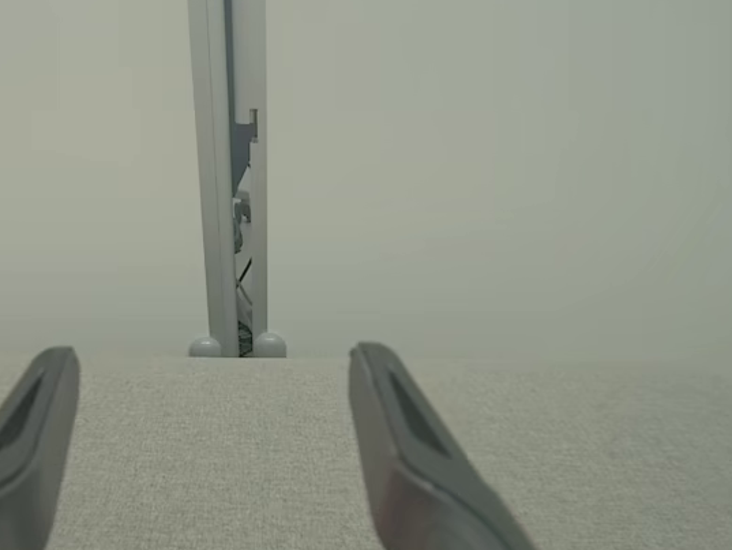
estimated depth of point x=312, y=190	0.754 m
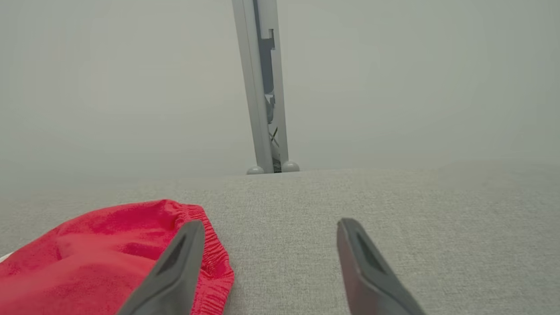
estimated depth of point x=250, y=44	0.643 m
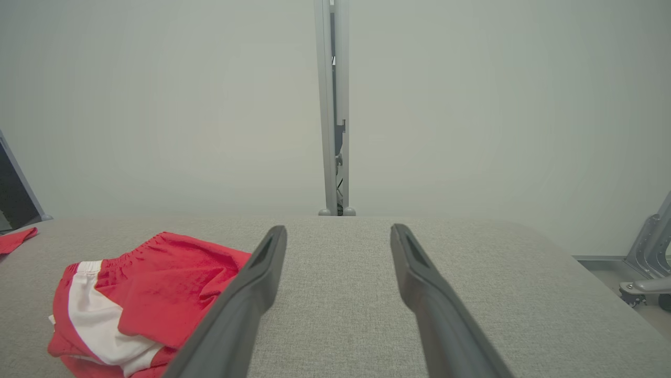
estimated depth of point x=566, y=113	0.646 m
